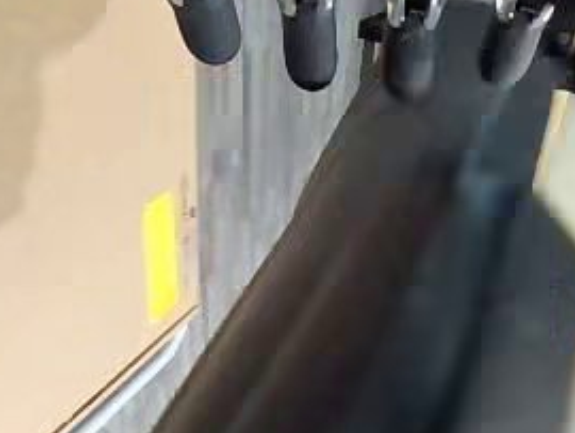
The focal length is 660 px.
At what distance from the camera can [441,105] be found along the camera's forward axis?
6.45 inches

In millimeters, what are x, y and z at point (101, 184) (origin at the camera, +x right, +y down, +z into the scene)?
(-122, -21, 450)

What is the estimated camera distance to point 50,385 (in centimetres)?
45.3

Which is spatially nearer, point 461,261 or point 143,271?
point 461,261

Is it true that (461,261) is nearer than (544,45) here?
Yes

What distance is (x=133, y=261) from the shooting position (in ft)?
1.644

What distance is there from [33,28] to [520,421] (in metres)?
0.353

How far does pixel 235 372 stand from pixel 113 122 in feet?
1.200

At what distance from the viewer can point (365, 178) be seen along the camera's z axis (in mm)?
140

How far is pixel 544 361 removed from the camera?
10.5 cm

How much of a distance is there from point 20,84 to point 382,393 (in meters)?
0.336

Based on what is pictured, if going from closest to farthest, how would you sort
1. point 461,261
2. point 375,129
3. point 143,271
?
point 461,261 < point 375,129 < point 143,271

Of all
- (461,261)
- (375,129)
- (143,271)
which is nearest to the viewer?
(461,261)

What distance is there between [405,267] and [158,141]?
0.400 metres

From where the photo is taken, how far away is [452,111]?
6.37 inches

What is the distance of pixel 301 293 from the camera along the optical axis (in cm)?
11.5

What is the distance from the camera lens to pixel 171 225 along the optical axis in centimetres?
53.5

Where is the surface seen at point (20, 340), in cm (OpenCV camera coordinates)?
(-16.6, 7.8, 41.9)

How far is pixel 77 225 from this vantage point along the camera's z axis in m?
0.440

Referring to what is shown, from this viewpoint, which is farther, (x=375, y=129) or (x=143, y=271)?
(x=143, y=271)

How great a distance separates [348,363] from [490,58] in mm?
79

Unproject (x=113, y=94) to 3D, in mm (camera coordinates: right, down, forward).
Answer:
(-109, -77, 439)
